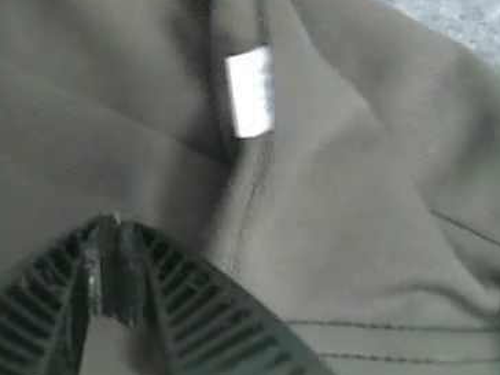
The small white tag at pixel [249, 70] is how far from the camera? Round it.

14 cm

